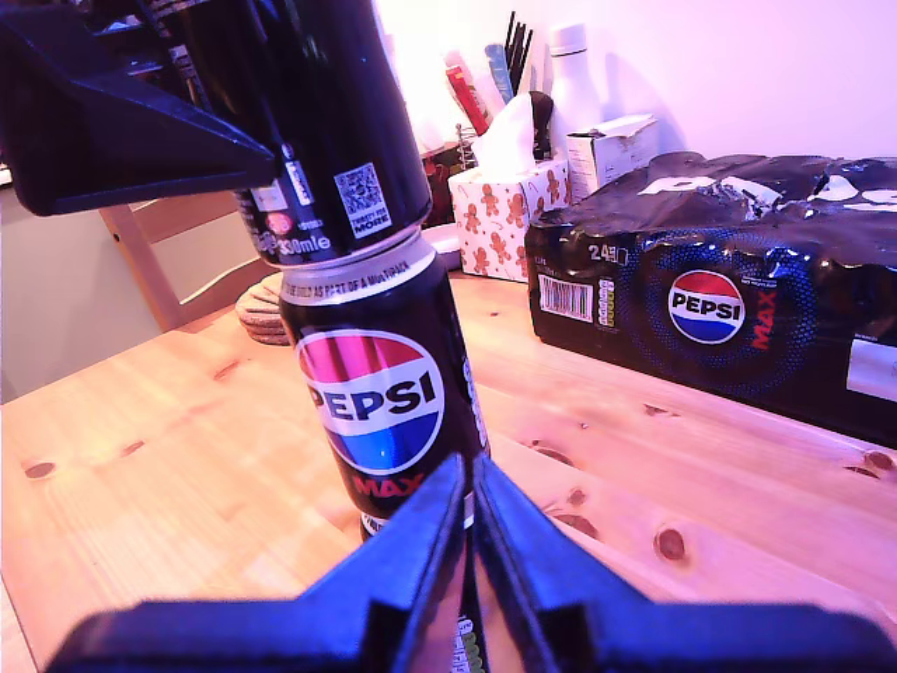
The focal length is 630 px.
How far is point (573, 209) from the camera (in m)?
0.587
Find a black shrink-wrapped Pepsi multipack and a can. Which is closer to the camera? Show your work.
Black shrink-wrapped Pepsi multipack: at (733, 276), depth ≈ 44.5 cm
Can: at (372, 321), depth ≈ 21.5 cm
Depths: 21.5 < 44.5
Answer: can
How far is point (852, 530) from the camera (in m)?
0.356
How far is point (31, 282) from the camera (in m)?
1.696
